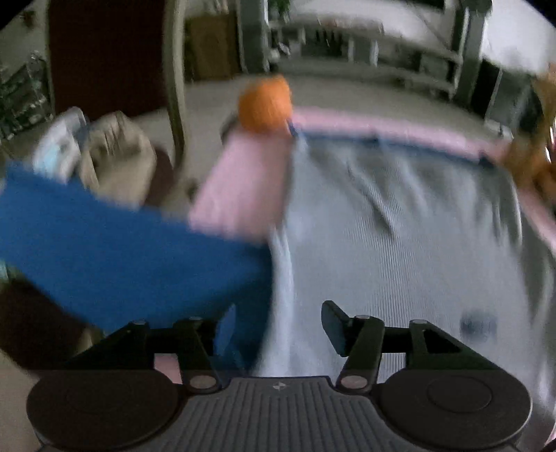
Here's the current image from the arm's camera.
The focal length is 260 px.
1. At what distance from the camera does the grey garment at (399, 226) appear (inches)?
Roughly 11.1 inches
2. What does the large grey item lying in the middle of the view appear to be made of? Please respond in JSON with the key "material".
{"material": "fabric"}
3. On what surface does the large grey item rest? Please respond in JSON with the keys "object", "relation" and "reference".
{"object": "grey cloth item", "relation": "on", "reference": "pink surface"}
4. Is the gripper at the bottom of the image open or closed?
The gripper is open.
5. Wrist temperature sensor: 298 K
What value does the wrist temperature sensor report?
298 K
